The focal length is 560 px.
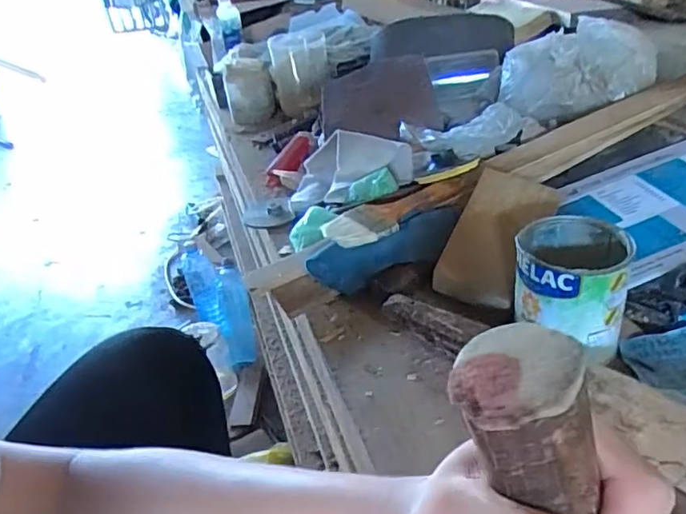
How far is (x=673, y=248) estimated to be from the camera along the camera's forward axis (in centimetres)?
55.6

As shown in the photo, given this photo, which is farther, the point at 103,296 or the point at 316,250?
the point at 103,296

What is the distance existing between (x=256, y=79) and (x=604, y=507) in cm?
134.4

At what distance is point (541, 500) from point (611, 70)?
861mm

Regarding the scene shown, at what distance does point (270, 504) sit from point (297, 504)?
16mm

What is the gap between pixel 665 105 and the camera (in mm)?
767

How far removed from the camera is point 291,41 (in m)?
1.254

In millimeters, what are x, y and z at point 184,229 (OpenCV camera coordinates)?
(-619, -109, 2340)

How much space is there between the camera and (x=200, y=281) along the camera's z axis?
1.690 meters

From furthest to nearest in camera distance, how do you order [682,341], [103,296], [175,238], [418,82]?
[175,238]
[103,296]
[418,82]
[682,341]

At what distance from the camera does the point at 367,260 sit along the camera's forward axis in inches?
24.82

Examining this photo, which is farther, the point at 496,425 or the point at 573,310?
the point at 573,310

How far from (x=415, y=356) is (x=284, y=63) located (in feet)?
3.125

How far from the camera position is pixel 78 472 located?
1.066 feet

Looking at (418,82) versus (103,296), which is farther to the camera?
(103,296)

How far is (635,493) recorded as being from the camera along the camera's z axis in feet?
0.496

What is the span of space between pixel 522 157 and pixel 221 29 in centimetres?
117.6

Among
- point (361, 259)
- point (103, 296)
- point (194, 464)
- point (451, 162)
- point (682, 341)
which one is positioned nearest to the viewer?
point (194, 464)

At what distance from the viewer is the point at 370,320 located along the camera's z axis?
0.599 meters

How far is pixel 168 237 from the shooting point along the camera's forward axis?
234.5cm

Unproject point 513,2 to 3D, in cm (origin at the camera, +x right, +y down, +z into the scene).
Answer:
(54.2, -80.4, 176.5)

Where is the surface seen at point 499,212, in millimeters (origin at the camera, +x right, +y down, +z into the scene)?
(175, -50, 615)

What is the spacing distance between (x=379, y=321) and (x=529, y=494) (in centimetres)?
44.3
